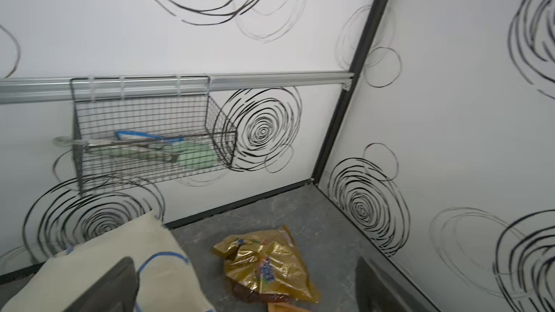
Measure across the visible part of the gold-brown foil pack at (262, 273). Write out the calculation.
Physical size ≈ 19.5 cm
Endpoints: (232, 288), (300, 255)
Apparent size = √((300 - 232)² + (288 - 255)²) = 76 px
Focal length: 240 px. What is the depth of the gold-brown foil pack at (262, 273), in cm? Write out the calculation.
Distance = focal length · physical size / apparent size = 240 · 19.5 / 76 = 61.6 cm
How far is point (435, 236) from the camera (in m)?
0.672
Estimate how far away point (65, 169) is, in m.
0.541
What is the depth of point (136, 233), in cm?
39.4
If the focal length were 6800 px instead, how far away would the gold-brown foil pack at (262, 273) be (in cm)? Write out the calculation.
Distance = focal length · physical size / apparent size = 6800 · 19.5 / 76 = 1744.7 cm
